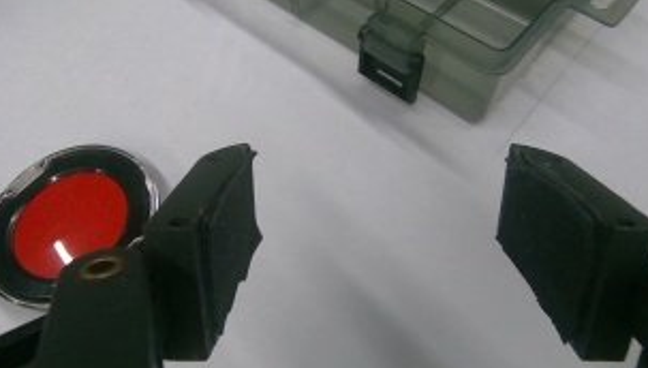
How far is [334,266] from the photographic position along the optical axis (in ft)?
0.519

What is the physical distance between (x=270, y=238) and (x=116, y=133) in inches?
3.21

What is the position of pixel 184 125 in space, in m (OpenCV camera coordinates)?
(-0.056, -0.024, 0.191)

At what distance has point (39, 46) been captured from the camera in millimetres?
219

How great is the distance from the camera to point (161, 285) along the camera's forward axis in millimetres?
73

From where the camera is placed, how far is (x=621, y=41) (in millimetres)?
192

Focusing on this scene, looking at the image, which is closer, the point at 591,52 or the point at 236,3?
the point at 591,52

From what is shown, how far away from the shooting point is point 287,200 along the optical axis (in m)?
0.171

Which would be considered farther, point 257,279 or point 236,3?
point 236,3

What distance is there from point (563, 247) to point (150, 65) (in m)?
0.186

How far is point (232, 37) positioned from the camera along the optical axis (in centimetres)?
21.2

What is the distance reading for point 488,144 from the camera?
0.572 ft

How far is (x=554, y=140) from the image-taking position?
17.3cm

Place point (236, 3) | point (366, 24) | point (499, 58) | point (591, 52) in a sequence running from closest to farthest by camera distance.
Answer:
1. point (499, 58)
2. point (366, 24)
3. point (591, 52)
4. point (236, 3)

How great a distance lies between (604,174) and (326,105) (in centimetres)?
10.8

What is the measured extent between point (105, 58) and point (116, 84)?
0.058 feet

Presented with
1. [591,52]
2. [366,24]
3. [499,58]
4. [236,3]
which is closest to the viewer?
[499,58]

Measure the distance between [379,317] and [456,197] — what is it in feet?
0.166

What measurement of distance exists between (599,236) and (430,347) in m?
0.084

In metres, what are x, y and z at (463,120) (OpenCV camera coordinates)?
(0.055, -0.025, 0.180)

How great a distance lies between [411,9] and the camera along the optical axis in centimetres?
15.1

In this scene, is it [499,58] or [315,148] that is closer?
[499,58]

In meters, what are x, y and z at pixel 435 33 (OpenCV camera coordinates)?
(0.037, -0.050, 0.150)
